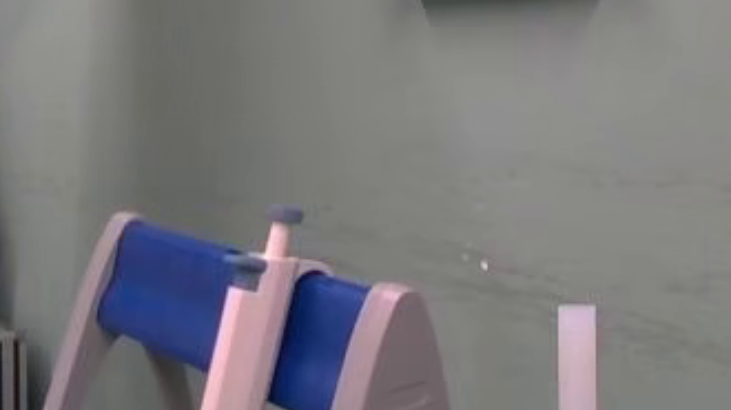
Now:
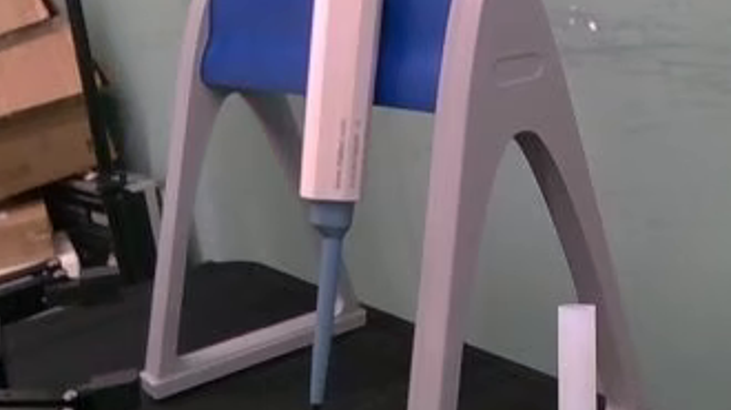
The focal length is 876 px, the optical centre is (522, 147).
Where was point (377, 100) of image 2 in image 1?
[271, 398]
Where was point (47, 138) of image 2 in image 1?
out of view
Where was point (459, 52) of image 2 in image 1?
[355, 383]
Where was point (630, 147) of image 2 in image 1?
[508, 386]
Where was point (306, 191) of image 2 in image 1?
out of view
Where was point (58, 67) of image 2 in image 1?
out of view
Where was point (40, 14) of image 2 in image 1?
out of view
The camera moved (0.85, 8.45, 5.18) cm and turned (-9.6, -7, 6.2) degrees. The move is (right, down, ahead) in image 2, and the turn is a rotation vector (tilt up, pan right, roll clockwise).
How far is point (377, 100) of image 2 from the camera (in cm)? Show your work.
Same point in image 1: (271, 398)
Lens distortion: small
With the camera's turn undone = (271, 398) rotated by (9.6, 7, -6.2) degrees = (409, 259)
Shift in y = 259 - 100 = 159 px
Pixels from centre = 259 - 147 = 112 px
Depth = (focal length * move down - pixels from centre * move ahead) / shift = (876 * 8.45 - 112 * 5.18) / 159 = (7402.2 - 580.16) / 159 = 6822.04 / 159 = 42.9 cm
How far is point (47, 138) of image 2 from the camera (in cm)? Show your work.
Same point in image 1: out of view, so can't triangulate
Depth by eye: about 167.3 cm
